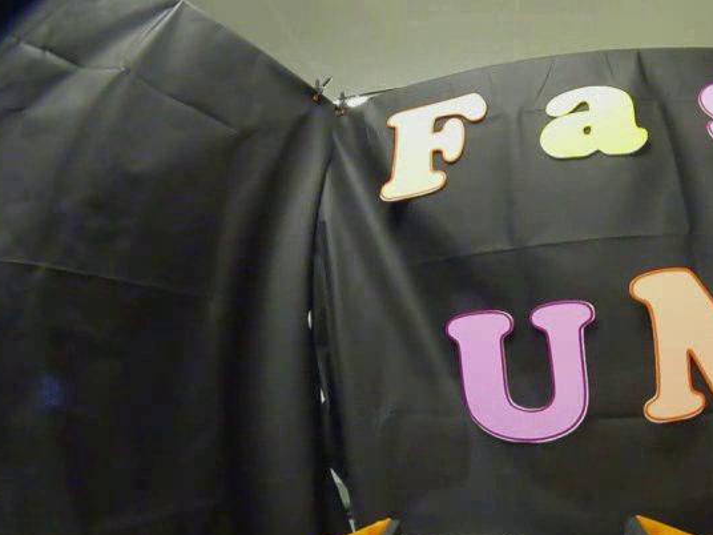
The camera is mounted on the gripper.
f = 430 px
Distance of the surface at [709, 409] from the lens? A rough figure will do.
roughly 47 centimetres
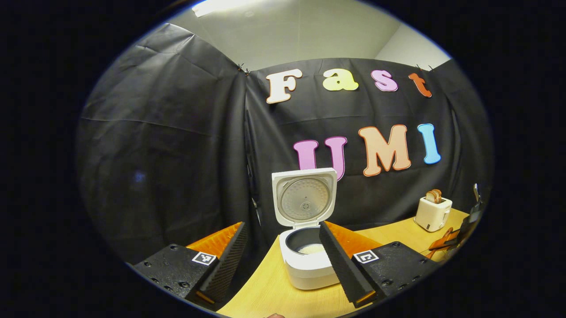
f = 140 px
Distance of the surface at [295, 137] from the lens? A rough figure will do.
roughly 83 centimetres
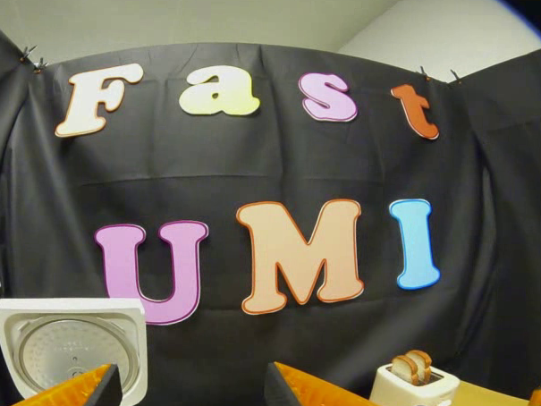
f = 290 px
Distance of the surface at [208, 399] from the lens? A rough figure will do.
roughly 56 centimetres
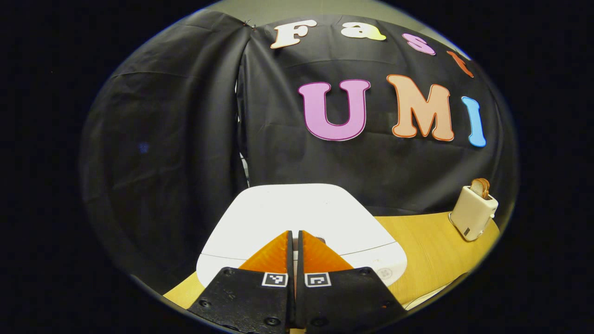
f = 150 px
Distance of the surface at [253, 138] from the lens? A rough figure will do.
roughly 64 centimetres
